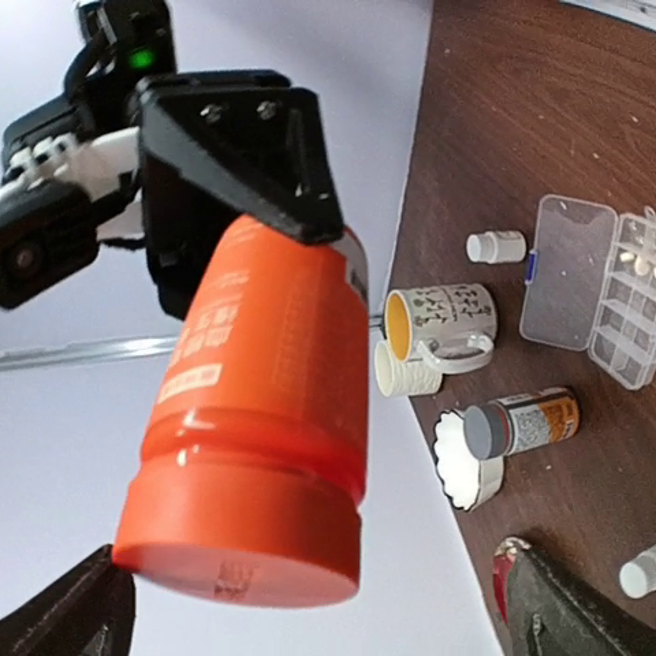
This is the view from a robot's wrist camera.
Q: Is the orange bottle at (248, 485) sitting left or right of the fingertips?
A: left
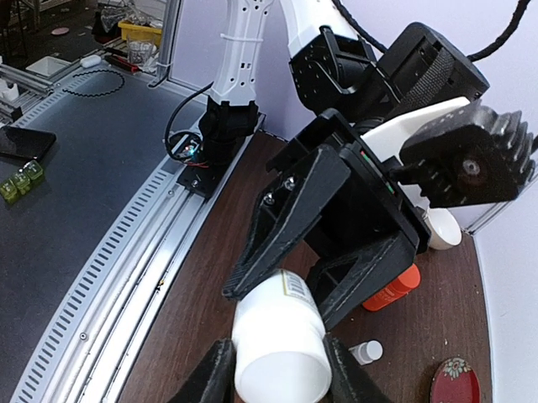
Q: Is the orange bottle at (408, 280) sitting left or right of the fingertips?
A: right
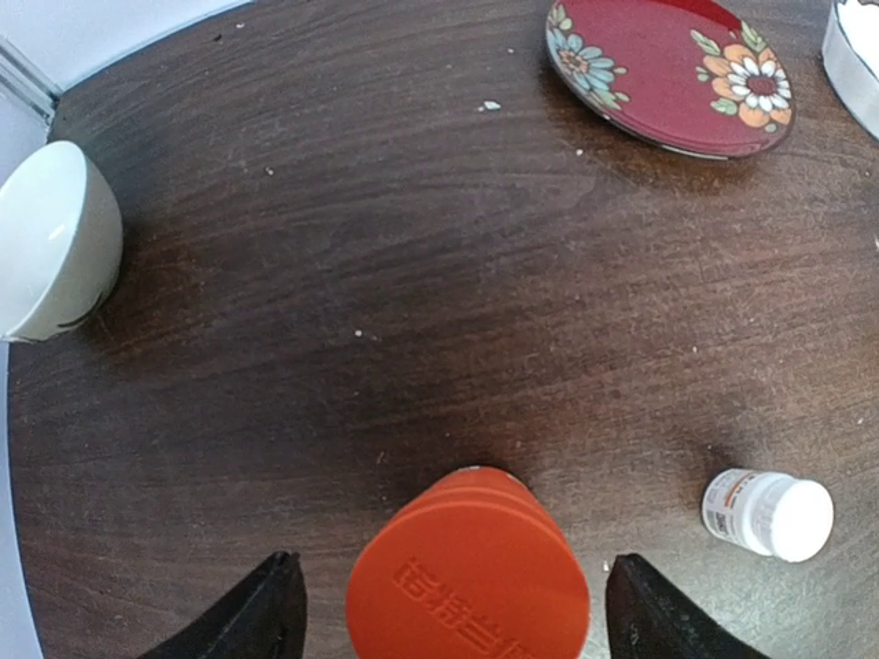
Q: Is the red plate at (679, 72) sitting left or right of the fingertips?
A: right
